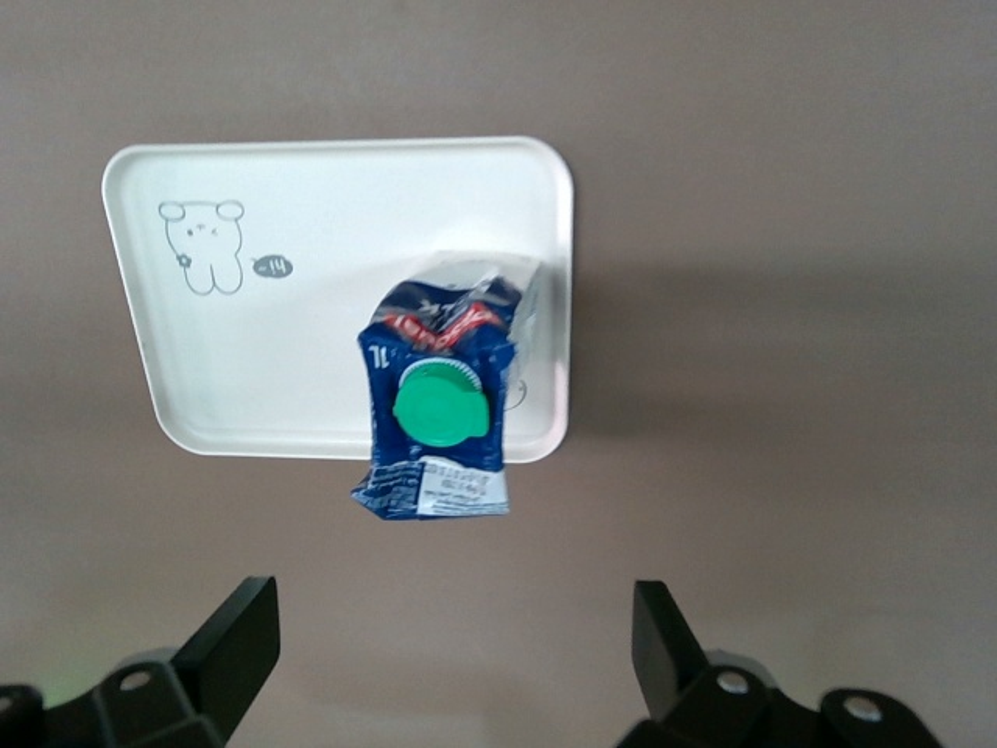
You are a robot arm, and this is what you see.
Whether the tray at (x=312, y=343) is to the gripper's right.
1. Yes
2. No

2. No

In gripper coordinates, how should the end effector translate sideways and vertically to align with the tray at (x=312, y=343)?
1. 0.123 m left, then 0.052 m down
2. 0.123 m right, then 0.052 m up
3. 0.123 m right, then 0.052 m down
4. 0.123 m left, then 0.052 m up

4. 0.123 m left, then 0.052 m up

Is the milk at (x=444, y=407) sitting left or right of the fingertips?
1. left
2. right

1. left

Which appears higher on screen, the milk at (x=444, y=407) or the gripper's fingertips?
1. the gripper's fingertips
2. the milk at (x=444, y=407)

2. the milk at (x=444, y=407)

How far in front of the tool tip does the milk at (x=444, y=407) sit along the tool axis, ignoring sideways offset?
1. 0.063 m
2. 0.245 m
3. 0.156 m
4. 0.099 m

4. 0.099 m

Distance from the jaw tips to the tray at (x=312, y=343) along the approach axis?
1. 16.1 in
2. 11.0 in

2. 11.0 in

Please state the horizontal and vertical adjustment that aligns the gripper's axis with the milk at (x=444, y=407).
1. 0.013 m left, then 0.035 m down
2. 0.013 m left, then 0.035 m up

2. 0.013 m left, then 0.035 m up

